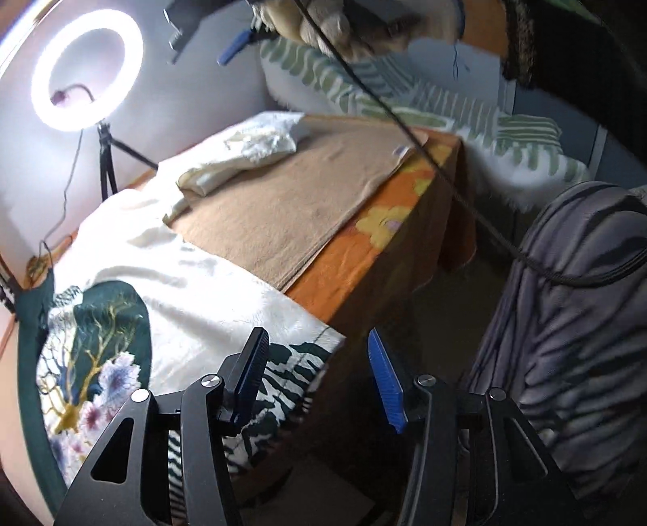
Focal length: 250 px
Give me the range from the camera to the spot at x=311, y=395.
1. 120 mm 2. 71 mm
1.
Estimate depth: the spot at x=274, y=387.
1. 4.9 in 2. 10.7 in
1.
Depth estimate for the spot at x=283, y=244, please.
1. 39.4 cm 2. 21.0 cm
2.
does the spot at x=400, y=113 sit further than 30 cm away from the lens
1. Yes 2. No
1.
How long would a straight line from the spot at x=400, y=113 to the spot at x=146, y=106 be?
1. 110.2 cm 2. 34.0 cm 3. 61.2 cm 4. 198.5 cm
3.
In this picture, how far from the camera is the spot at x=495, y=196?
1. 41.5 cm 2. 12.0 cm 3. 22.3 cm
1.
